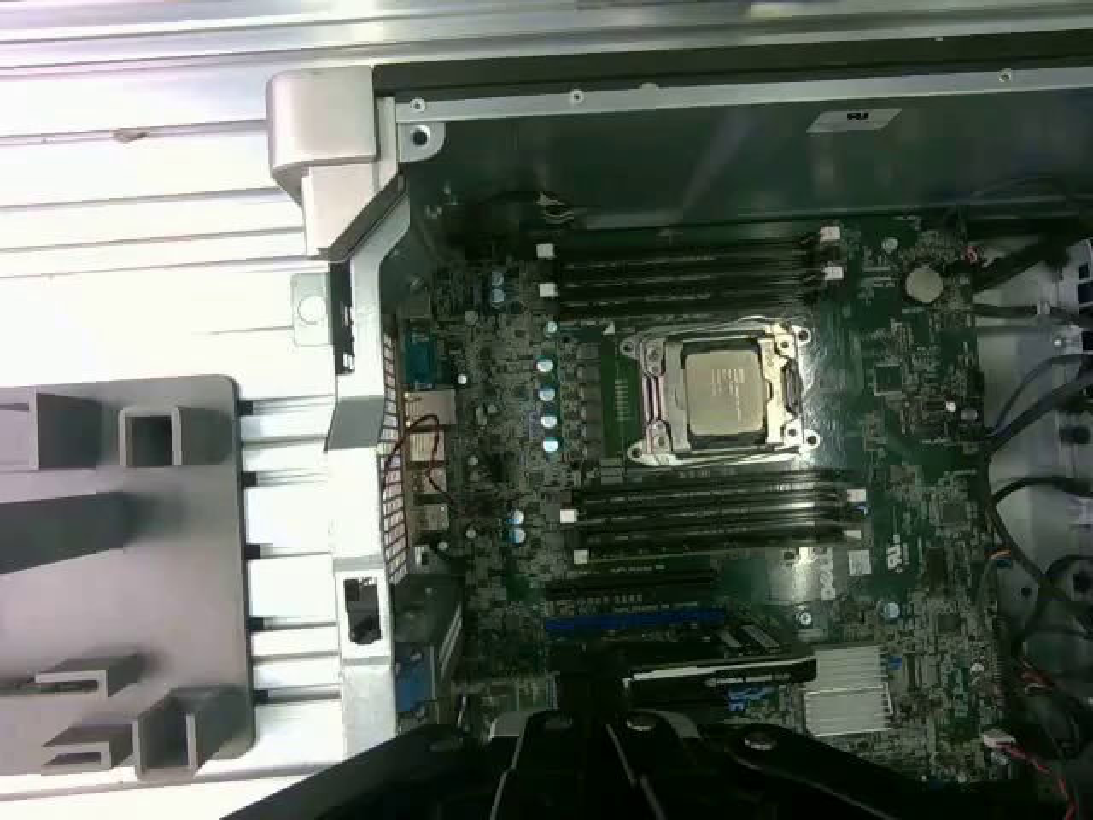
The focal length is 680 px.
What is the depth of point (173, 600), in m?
0.363
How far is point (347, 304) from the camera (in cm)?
22.3
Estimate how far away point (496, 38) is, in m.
0.382
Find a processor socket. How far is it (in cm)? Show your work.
Position in the image: (723, 383)
Opposite edges: (642, 397), (799, 387)
Size in pixels = sqrt((799 - 642)**2 + (397 - 387)**2) = 157 px
Physical size ~ 8.3 cm
Distance from the camera = focal length * physical size / size in pixels = 680 * 8.3 / 157 = 35.9 cm
